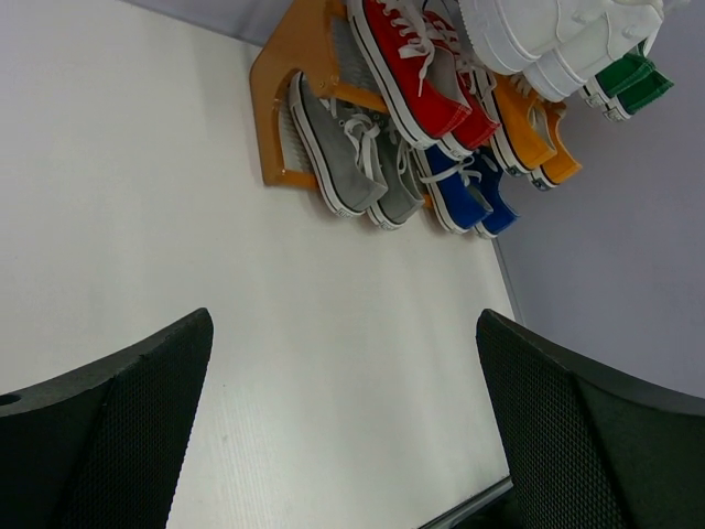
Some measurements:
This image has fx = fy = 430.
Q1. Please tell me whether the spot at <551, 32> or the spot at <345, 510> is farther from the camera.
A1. The spot at <345, 510>.

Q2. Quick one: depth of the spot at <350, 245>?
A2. 623 millimeters.

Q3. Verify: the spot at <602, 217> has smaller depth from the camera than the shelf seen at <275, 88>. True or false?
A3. False.

